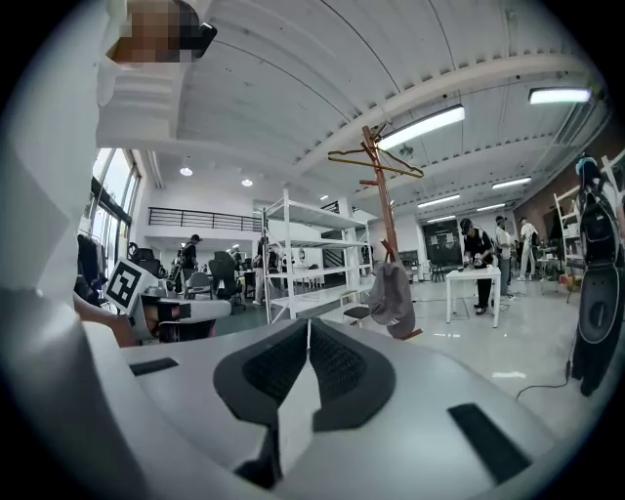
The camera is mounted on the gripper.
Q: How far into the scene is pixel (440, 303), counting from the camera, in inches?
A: I'd say 96.9 inches.
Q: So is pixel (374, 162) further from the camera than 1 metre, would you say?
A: no
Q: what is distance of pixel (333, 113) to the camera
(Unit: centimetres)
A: Around 148.3 centimetres.
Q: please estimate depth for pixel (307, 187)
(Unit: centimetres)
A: Close to 310.1 centimetres.
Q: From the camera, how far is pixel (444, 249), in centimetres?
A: The depth is 439.7 centimetres.
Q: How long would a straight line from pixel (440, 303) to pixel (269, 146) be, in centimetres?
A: My estimate is 443.4 centimetres.
